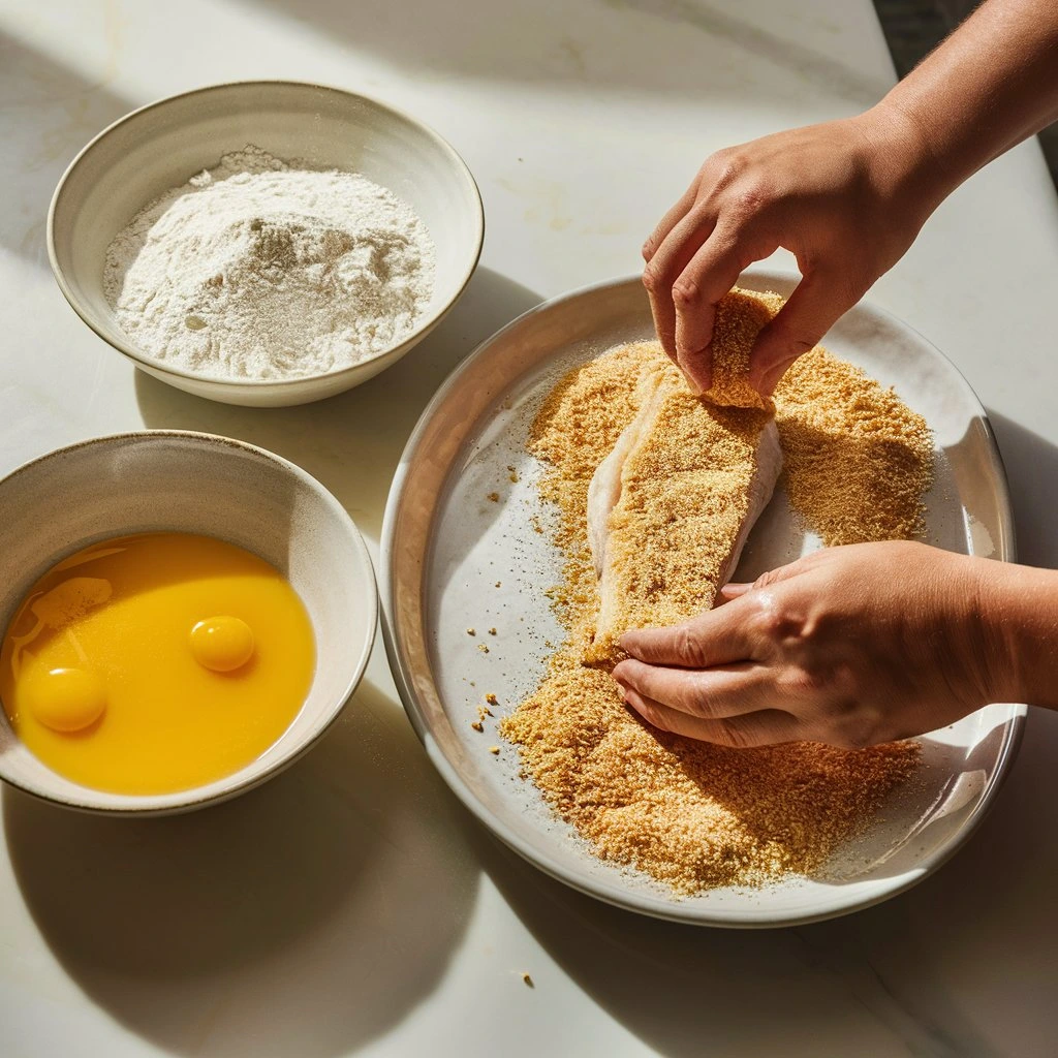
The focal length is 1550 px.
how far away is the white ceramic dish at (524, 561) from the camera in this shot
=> approximately 61.9 cm
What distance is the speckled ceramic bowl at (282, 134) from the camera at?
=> approximately 69.9 cm
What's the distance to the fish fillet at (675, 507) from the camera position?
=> approximately 61.5 cm
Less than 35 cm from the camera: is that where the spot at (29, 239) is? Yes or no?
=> no
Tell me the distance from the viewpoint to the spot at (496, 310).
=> approximately 70.4 cm
